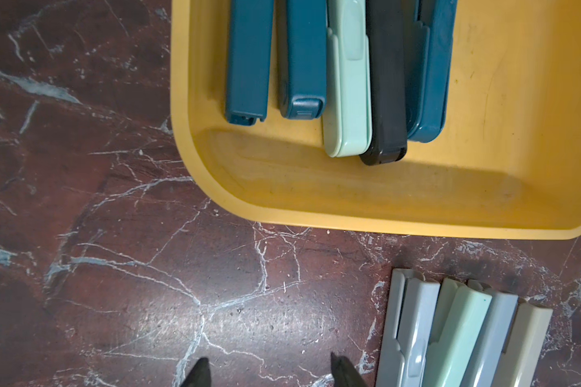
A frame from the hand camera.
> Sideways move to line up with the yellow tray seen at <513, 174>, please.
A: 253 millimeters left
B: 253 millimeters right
B
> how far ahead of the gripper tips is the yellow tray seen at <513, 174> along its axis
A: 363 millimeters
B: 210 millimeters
B
